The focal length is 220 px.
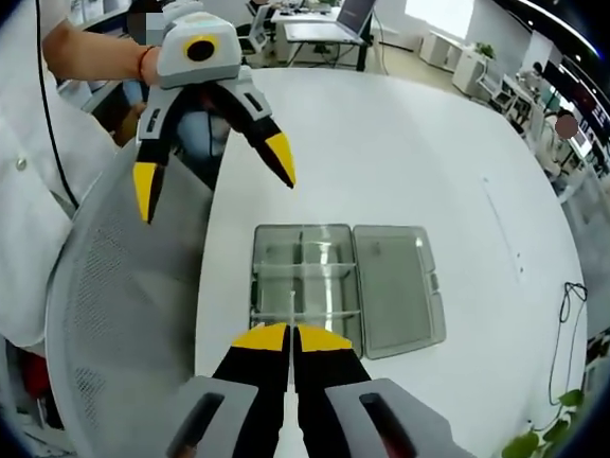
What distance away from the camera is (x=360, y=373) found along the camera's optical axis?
65 mm

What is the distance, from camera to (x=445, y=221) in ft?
1.11

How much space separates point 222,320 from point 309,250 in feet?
0.48

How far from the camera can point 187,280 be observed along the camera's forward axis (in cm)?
28.3

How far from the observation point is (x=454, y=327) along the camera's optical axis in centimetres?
25.2

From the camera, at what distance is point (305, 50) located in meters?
2.26

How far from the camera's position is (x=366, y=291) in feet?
0.82

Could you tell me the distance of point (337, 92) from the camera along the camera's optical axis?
1.705 ft

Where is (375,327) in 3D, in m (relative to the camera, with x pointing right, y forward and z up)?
(0.082, 0.230, -0.112)

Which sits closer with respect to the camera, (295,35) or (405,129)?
(405,129)

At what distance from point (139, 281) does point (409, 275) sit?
0.34 m

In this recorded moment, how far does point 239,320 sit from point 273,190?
0.661 ft

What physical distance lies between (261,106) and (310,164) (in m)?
0.20

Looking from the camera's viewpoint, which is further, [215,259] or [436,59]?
[436,59]

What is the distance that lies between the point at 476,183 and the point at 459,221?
14.8cm

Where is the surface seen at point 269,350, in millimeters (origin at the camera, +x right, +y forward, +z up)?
(-14, 81, -50)

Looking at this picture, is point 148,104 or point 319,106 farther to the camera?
point 319,106

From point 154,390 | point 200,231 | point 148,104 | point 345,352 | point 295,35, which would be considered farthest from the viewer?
point 295,35

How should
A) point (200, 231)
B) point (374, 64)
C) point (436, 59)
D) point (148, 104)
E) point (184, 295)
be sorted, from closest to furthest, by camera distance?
point (148, 104)
point (184, 295)
point (200, 231)
point (374, 64)
point (436, 59)

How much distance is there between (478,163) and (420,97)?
0.997ft

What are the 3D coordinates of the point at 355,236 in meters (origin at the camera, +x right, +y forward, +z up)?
(0.063, 0.276, -0.010)

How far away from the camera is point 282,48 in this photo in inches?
77.43

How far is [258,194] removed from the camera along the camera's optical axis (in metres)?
0.34
